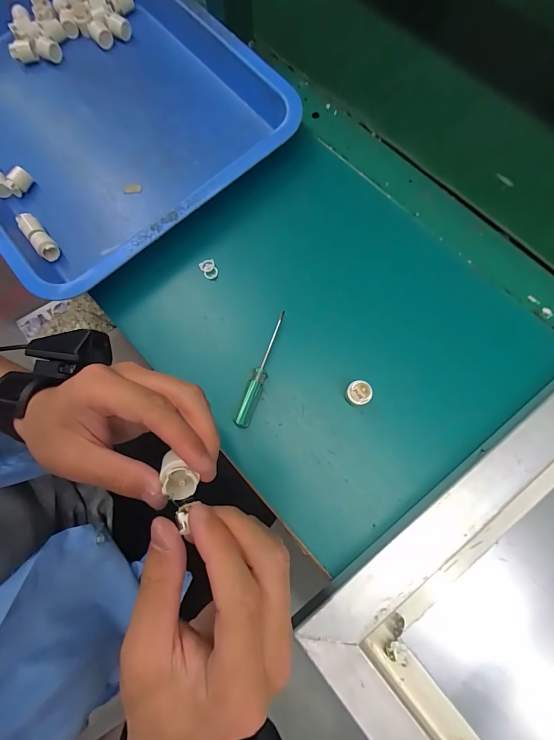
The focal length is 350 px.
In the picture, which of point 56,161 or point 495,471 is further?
point 56,161

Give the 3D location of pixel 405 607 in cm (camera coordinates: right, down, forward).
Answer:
(10.4, 19.5, 28.8)

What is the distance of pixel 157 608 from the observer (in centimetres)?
15.6

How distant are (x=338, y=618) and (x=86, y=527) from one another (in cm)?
24.9

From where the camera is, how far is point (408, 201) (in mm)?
375

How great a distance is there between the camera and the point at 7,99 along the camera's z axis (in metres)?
0.456

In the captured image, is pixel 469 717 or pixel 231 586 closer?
pixel 231 586

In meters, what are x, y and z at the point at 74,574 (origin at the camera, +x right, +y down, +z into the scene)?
(-0.188, 0.189, 0.309)

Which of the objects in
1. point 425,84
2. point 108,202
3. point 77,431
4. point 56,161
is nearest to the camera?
point 77,431

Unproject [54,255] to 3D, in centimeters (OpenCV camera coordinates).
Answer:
(-24.3, -12.4, 36.5)

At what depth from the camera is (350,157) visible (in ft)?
1.274

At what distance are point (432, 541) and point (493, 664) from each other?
0.106 m

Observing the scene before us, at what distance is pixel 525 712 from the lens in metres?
0.272

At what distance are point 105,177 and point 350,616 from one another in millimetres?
660

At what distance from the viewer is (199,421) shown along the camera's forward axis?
0.631 feet

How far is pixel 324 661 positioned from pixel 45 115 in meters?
0.713

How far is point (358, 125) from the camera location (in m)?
0.400

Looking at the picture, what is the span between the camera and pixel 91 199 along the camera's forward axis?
21.96 inches

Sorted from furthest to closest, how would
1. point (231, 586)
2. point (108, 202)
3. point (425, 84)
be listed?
1. point (108, 202)
2. point (425, 84)
3. point (231, 586)

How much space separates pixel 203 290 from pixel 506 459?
0.351 metres

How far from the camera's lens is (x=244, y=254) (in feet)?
1.357

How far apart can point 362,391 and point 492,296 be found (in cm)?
16.9

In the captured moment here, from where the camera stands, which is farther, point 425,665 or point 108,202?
point 108,202
